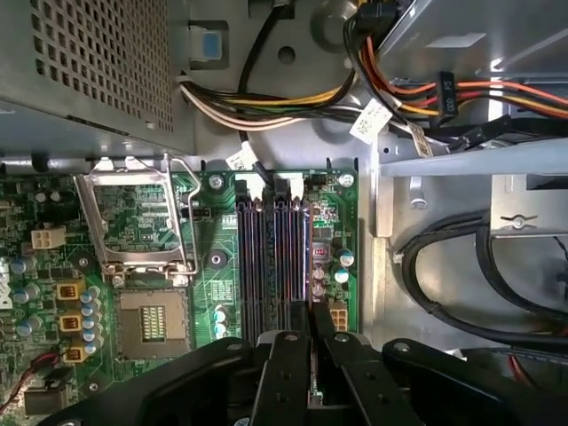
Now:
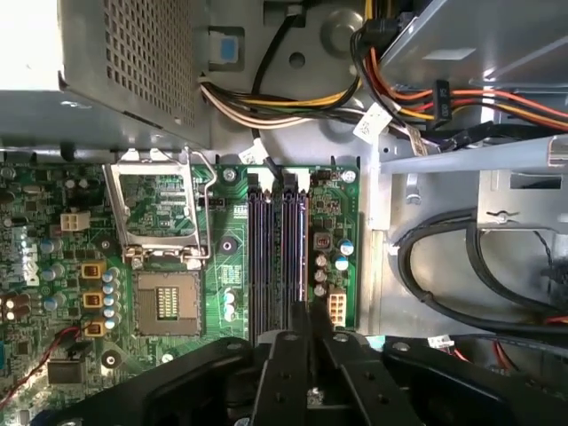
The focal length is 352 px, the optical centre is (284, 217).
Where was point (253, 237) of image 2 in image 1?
[244, 249]
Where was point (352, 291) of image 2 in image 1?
[354, 305]
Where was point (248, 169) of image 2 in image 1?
[237, 176]
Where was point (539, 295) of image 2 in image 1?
[555, 302]
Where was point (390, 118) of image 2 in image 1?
[390, 115]
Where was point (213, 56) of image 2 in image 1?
[194, 53]
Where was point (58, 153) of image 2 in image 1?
[29, 163]
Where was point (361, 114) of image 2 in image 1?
[358, 112]
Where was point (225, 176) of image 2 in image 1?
[212, 183]
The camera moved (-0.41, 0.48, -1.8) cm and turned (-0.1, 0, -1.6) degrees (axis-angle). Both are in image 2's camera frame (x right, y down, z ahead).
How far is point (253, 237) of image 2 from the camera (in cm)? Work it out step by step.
Match in image 1: (244, 249)
Lens distortion: small
With the camera's turn undone = (244, 249) rotated by (0.1, 0, 1.6) degrees = (243, 247)
Shift in x = 243 - 253 = -10 px
Pixels from centre = 243 - 284 = -41 px
Depth = (focal length · move right - pixels from centre · move ahead) / shift = (352 · (-0.41) - (-41) · (-1.8)) / (-10) = (-144.32 - 73.8) / (-10) = -218.12 / (-10) = 21.8 cm
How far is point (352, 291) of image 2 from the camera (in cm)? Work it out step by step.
Match in image 1: (354, 305)
Lens distortion: small
With the camera's turn undone = (354, 305) rotated by (0.1, 0, 1.6) degrees = (351, 306)
Shift in y = 306 - 291 = 15 px
Pixels from centre = 306 - 217 = 89 px
Depth = (focal length · move down - pixels from centre · move ahead) / shift = (352 · 0.48 - 89 · (-1.8)) / 15 = (168.96 - (-160.2)) / 15 = 329.16 / 15 = 21.9 cm
